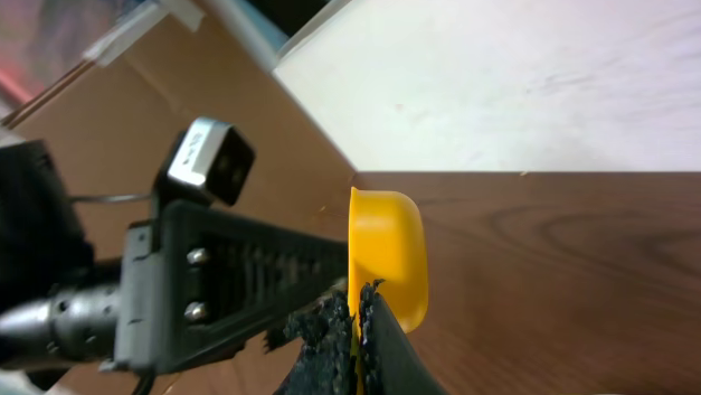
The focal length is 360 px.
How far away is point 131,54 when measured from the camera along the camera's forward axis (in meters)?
0.737

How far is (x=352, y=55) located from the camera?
0.644 meters

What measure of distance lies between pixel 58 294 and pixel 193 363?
0.342 ft

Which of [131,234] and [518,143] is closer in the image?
[131,234]

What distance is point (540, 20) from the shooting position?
0.385 meters

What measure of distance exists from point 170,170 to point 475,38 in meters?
0.407

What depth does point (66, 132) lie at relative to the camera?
0.699m

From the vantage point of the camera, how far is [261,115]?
2.889 ft

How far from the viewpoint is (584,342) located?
0.345 m

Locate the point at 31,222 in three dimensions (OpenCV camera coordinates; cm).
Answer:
(-15.5, 1.2, 17.2)

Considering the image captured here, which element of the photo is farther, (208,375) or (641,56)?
(208,375)

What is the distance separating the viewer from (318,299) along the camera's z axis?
0.476 feet

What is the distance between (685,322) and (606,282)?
0.229 feet

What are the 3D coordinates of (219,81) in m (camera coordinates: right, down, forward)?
(-0.301, -0.267, 0.825)

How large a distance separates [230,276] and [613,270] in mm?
397

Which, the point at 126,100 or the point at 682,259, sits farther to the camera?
the point at 126,100

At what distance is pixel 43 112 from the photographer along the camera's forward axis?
0.681 m

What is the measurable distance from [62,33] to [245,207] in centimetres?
50.2

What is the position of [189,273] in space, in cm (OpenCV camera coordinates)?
(-6.2, 2.9, 13.9)

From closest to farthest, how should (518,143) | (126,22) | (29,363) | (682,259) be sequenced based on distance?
(29,363)
(682,259)
(518,143)
(126,22)

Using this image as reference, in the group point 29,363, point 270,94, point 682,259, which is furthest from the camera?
point 270,94

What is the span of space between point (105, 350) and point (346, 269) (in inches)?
5.13

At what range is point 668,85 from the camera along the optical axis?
35.1 cm
